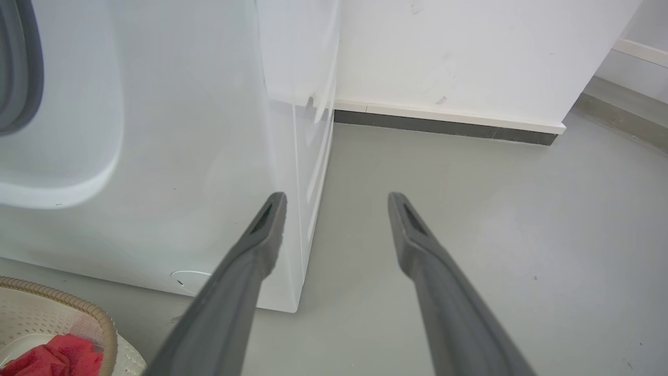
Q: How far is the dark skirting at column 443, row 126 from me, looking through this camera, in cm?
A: Close to 77.3 cm.
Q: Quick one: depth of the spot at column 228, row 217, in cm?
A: The depth is 22.1 cm.
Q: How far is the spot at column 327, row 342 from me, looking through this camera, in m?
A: Roughly 0.388 m.
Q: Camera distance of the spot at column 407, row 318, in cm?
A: The camera is 41.6 cm from the spot at column 407, row 318.
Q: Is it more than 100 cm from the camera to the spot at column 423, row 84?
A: No
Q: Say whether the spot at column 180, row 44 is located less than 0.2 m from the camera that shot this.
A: Yes
